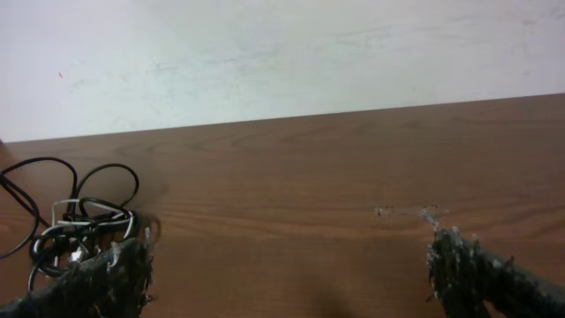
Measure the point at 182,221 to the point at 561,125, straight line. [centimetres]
57.1 centimetres
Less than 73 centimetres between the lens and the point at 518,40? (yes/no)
Yes
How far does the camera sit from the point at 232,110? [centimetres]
65.7 centimetres
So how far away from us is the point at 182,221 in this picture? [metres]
0.384 metres
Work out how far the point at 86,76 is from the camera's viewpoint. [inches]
27.0 inches
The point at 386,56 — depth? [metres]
0.536 metres
